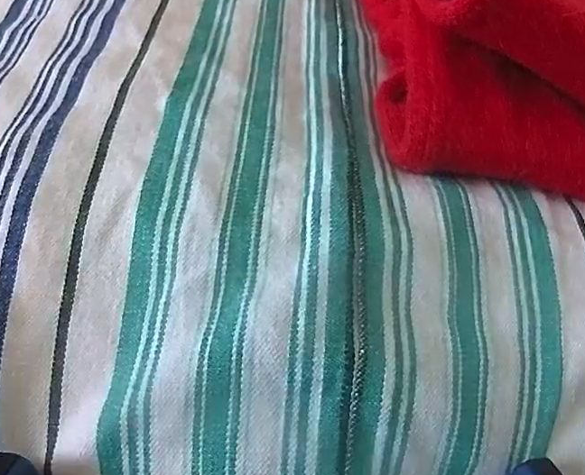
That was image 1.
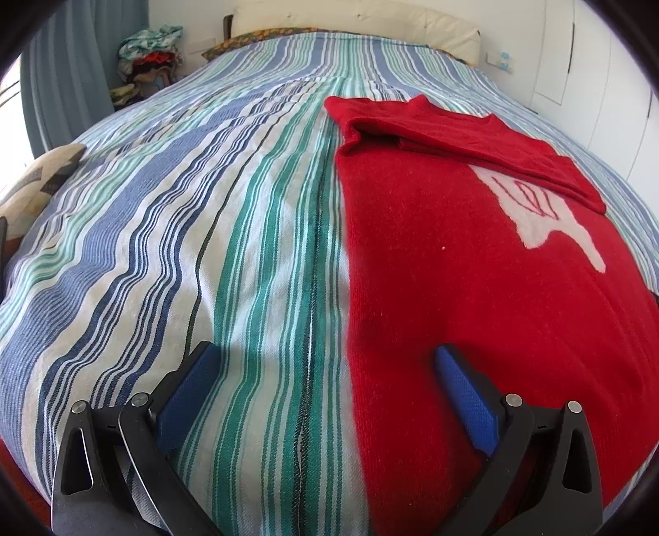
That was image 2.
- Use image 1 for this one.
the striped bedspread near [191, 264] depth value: 11.0 cm.
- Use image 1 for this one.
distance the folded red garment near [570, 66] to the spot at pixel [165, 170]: 10.1 cm.
